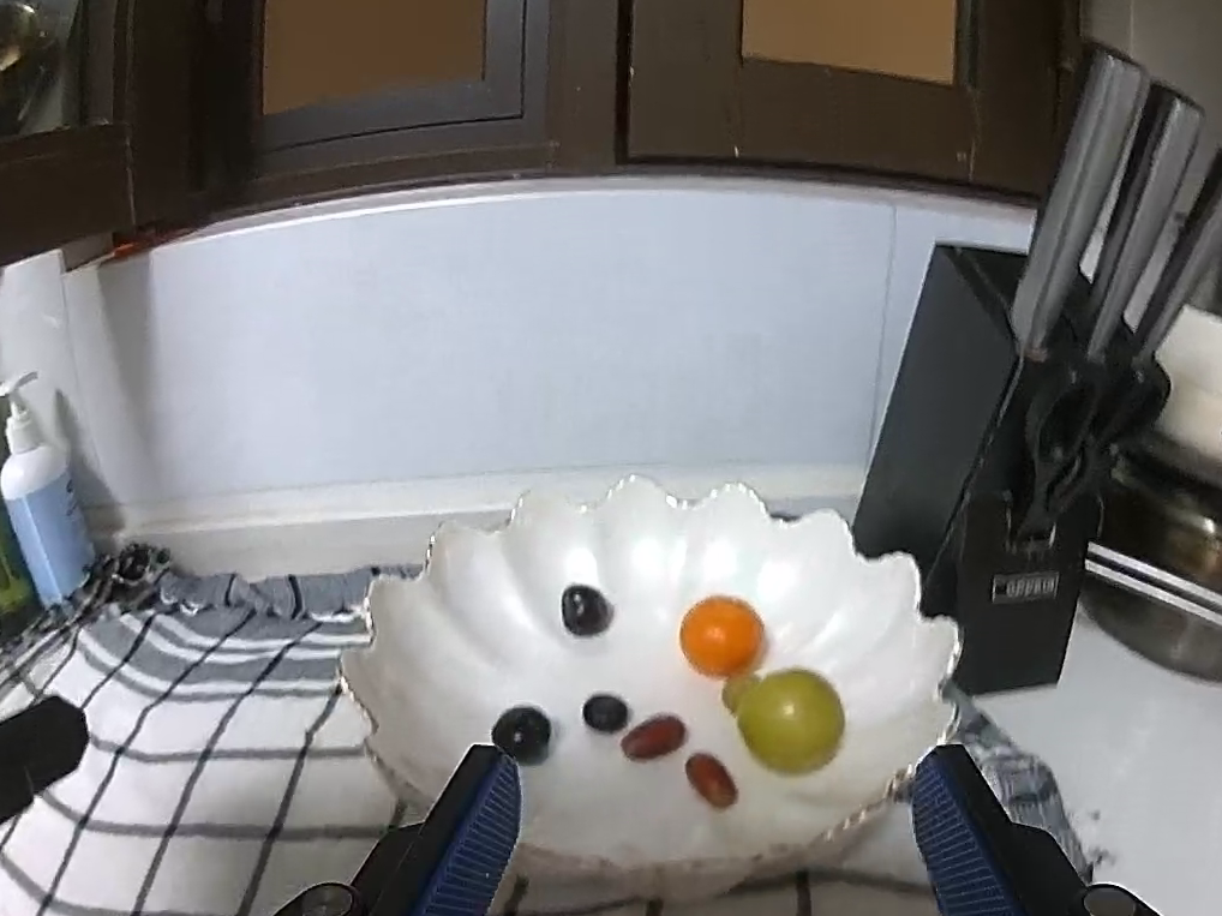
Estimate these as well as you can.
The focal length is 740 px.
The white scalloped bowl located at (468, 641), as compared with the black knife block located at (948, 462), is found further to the left in the image.
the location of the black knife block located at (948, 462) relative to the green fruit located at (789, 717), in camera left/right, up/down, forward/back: 85 millimeters to the right, 116 millimeters up and 41 millimeters forward
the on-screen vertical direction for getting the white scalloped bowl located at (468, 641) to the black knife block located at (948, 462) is up
